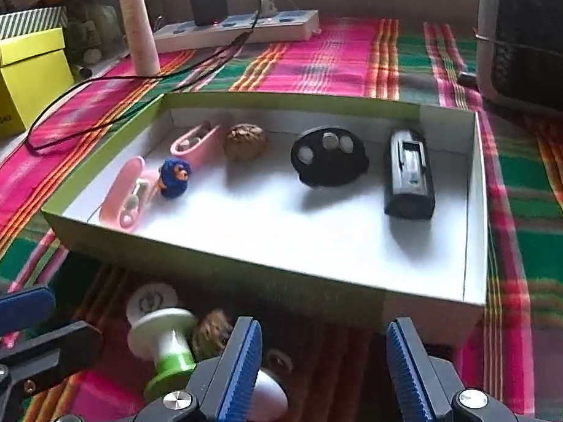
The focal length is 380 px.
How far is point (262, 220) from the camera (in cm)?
21.2
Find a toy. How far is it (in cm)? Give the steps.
Pixel: (328, 157)
Edge pixels: (291, 156), (367, 156)
Size in the image = 367 - 291 = 76 px
Physical size ≈ 4.6 cm
Distance = focal length · physical size / size in the image = 380 · 4.6 / 76 = 23.0 cm
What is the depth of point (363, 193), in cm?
22.0
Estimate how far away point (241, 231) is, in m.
0.21
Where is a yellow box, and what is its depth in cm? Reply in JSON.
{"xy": [38, 82], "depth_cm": 37.8}
